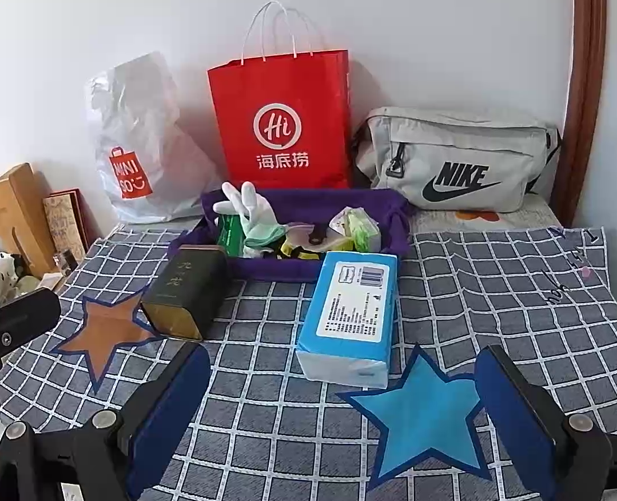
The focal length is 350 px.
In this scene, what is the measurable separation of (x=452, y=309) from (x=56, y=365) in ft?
1.824

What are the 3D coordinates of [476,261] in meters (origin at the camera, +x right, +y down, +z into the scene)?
(0.251, 0.017, 0.487)

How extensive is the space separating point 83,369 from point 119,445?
0.437 m

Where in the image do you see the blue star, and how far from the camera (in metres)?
(425, 419), 0.302 metres

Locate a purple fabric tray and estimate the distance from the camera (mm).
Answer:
(393,207), 556 mm

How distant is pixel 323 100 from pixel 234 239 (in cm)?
26.8

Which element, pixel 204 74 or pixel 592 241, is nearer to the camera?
pixel 592 241

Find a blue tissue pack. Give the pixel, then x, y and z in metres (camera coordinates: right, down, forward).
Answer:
(350, 316), at (0.043, 0.068, 0.357)

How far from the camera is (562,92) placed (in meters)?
0.551

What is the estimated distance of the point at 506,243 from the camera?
50.7 centimetres

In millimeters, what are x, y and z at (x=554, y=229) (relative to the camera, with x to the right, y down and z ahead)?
(425, -37, 503)

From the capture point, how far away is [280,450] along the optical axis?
30.0cm

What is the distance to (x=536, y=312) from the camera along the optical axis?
1.251 ft

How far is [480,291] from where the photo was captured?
1.413 feet

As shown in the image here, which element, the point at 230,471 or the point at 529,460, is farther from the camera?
the point at 230,471

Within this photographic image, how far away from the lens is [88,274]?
56.0 cm

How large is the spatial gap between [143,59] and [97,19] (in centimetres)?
34.9

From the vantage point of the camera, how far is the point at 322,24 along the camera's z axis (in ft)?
1.878

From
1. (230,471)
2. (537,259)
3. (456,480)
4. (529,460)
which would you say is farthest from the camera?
(537,259)

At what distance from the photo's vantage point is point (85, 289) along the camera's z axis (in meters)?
0.526

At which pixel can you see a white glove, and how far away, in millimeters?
(245,202), 531 millimeters

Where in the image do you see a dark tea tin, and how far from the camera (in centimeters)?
(184, 290), 40.9 centimeters
